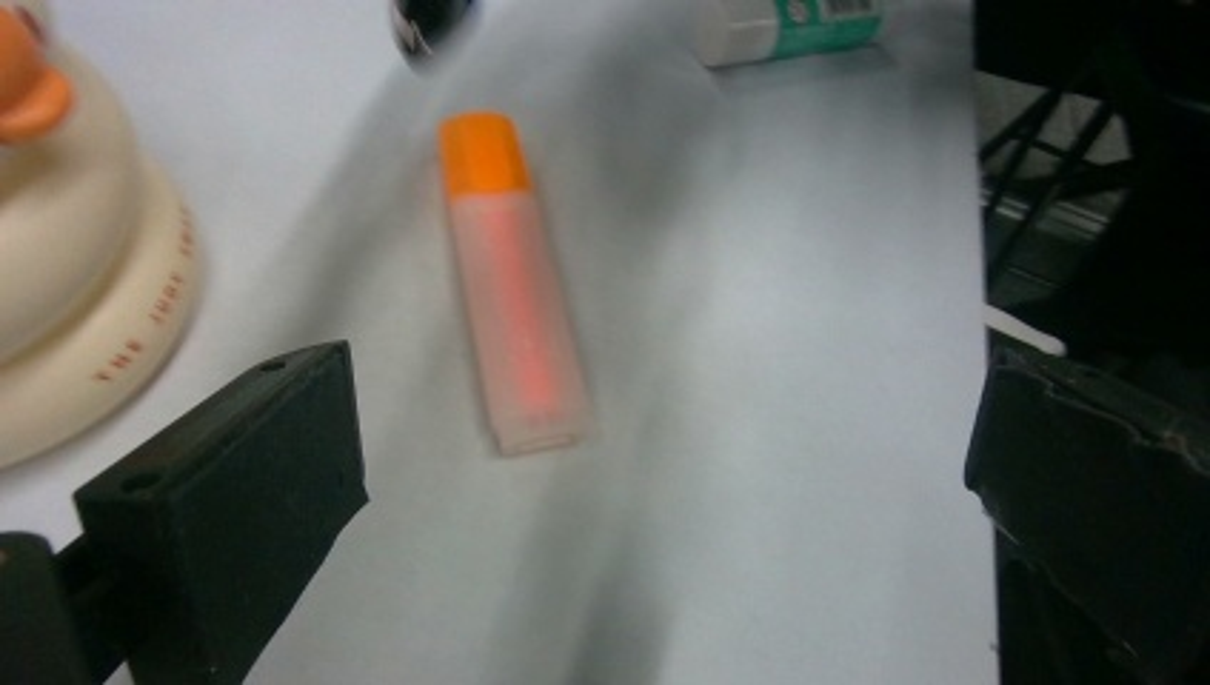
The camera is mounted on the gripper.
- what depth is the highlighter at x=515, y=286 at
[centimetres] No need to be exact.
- About 18 centimeters.
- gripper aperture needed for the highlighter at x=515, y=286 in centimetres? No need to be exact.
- About 3 centimeters.
